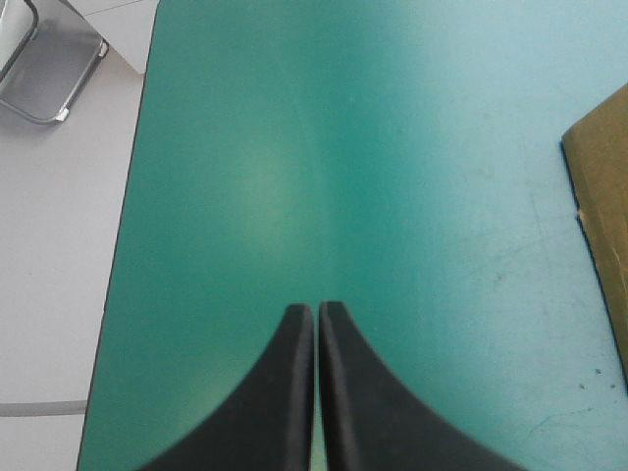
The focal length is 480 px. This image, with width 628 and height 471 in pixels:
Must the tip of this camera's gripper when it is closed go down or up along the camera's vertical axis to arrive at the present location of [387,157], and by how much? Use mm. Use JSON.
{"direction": "up", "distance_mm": 75}

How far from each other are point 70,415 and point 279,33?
1.164 m

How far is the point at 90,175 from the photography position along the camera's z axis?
1549mm

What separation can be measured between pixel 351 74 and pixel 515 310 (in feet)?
0.783

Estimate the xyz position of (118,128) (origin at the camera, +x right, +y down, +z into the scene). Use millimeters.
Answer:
(-627, -273, 1594)

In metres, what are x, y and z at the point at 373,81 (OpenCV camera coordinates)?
(0.055, -0.113, 0.422)

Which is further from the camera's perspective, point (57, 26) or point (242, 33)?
point (57, 26)

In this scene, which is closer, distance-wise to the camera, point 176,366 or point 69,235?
point 176,366

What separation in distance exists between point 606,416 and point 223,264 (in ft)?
0.913

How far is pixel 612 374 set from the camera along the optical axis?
0.293m

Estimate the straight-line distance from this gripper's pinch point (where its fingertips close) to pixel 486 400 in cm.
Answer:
23.3

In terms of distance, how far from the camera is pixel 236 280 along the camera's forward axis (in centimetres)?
38.7

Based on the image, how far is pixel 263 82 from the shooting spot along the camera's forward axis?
1.498 feet

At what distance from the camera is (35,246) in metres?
1.498

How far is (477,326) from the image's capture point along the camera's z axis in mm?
325

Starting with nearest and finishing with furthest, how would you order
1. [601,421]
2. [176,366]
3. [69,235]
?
1. [601,421]
2. [176,366]
3. [69,235]

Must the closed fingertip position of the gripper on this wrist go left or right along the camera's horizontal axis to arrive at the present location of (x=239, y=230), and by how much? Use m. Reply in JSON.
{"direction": "left", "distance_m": 0.060}

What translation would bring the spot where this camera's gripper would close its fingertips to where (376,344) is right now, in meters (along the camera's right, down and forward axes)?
(0.044, 0.062, 0.219)

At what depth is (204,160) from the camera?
1.447 ft

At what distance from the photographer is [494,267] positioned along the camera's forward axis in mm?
336

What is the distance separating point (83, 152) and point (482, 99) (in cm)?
149.6

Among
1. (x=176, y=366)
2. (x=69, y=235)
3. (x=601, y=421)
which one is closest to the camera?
(x=601, y=421)

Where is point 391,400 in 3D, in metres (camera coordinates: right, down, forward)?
(0.012, 0.029, 0.075)

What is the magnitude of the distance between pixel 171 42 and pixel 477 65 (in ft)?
1.018

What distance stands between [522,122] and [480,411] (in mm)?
210

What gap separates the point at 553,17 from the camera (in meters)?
0.396

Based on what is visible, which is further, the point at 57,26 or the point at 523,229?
the point at 57,26
